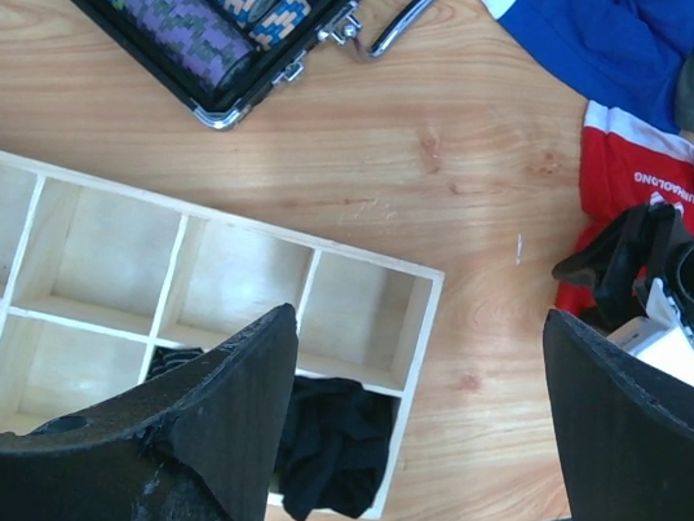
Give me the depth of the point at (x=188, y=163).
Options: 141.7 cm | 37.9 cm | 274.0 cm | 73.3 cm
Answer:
37.9 cm
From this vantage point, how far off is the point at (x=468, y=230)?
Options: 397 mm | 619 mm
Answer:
397 mm
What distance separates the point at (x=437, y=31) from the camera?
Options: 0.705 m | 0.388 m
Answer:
0.388 m
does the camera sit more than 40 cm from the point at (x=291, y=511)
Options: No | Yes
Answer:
No
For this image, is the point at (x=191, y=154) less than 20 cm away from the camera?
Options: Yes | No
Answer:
No
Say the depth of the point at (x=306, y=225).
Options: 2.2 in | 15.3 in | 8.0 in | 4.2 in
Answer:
15.3 in
